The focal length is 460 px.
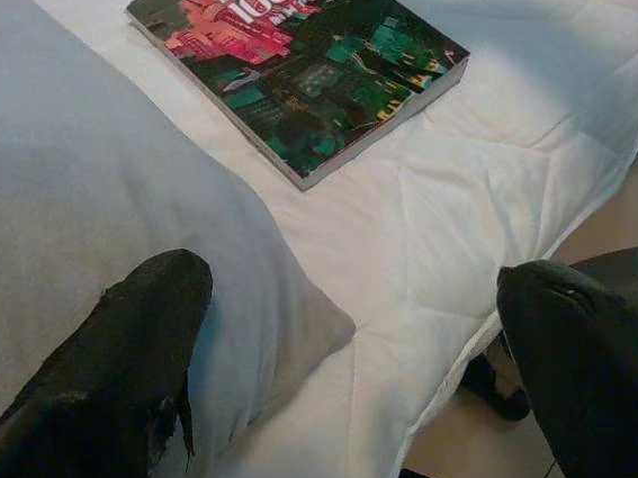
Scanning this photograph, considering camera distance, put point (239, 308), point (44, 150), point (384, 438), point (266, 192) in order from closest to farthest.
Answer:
point (44, 150)
point (239, 308)
point (384, 438)
point (266, 192)

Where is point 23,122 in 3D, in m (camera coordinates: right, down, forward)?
(-0.079, -0.031, 0.123)

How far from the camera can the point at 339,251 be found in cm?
27.8

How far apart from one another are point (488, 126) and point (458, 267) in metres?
0.106

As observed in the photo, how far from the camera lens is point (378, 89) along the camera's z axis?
1.024 ft

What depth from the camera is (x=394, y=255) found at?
0.282 meters

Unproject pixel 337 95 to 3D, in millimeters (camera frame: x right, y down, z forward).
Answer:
(12, -95, 310)

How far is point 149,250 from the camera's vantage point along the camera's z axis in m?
0.122

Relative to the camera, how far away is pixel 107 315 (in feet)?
0.244

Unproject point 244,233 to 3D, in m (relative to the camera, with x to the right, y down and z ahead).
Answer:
(-0.026, -0.002, 0.161)

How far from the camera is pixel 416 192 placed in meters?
0.299

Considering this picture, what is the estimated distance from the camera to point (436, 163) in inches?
12.12

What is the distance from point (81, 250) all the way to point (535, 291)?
0.329 feet

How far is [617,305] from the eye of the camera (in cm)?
7.7

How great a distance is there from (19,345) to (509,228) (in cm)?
28.9

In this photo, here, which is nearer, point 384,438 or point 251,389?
point 251,389

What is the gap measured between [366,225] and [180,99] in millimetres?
155

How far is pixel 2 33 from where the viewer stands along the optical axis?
0.493 ft

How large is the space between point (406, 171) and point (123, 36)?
23.4 centimetres

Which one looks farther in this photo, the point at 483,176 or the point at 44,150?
the point at 483,176

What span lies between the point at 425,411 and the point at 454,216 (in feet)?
0.395

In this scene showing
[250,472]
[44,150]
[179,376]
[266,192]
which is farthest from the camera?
[266,192]

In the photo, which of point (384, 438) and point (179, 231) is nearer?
point (179, 231)
